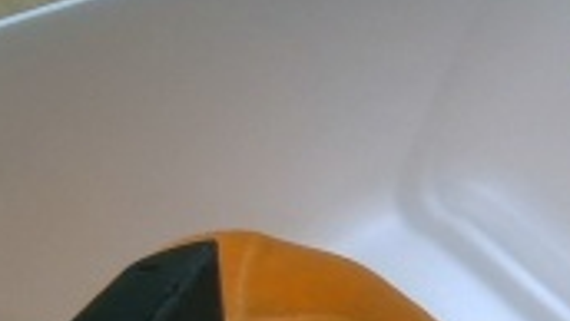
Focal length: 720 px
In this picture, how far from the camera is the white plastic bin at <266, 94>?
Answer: 26.0 cm
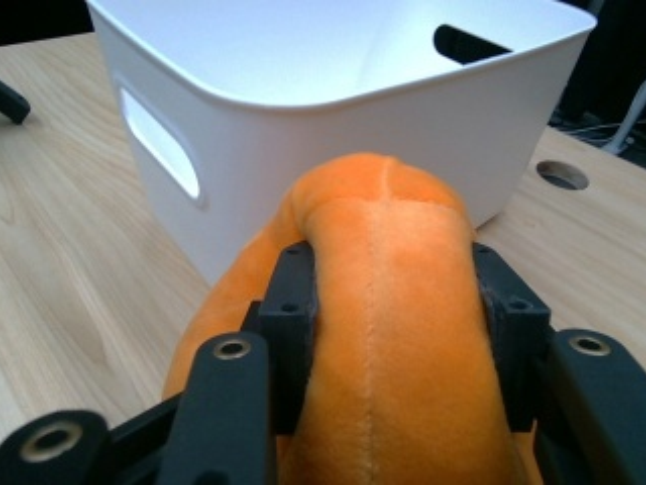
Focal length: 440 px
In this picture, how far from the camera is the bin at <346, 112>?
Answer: 14.7 cm
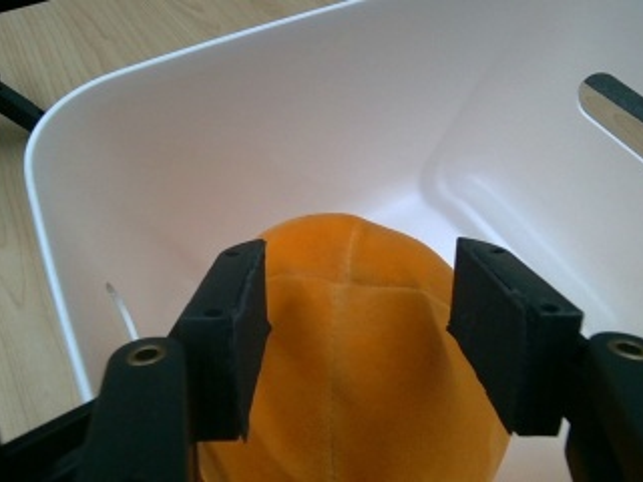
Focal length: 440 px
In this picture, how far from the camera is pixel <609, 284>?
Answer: 25.2 cm
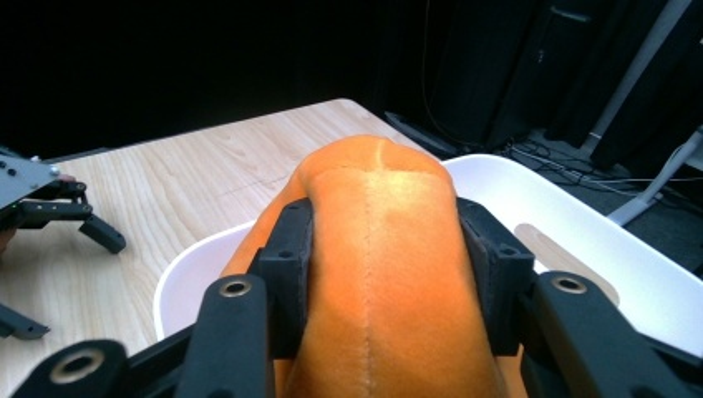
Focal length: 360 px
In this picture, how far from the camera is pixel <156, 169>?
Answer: 44.3 cm
